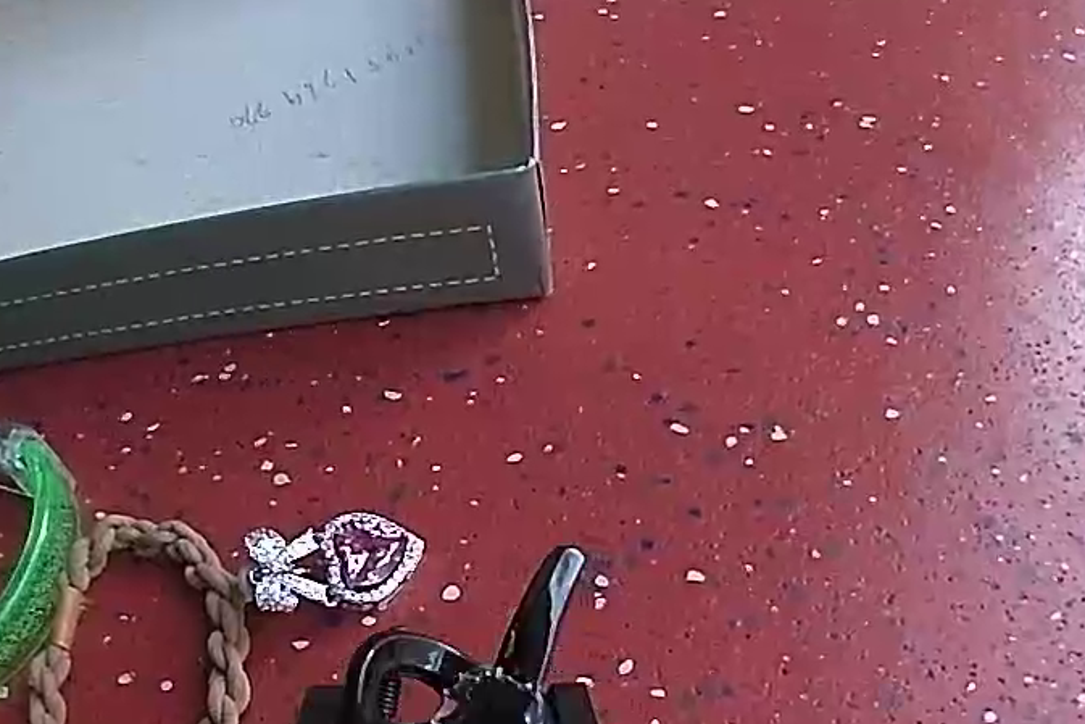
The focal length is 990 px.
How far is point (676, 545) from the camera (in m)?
0.177
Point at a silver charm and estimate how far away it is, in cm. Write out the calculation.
Position in the image: (363, 550)
Edges: (247, 567), (423, 555)
Size in the image = sqrt((423 - 247)^2 + (567 - 555)^2) = 176 px
Physical size: about 3.2 cm
Depth = focal length * physical size / size in the image = 990 * 3.2 / 176 = 18.0 cm
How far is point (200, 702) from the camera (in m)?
0.174
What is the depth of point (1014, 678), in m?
0.149
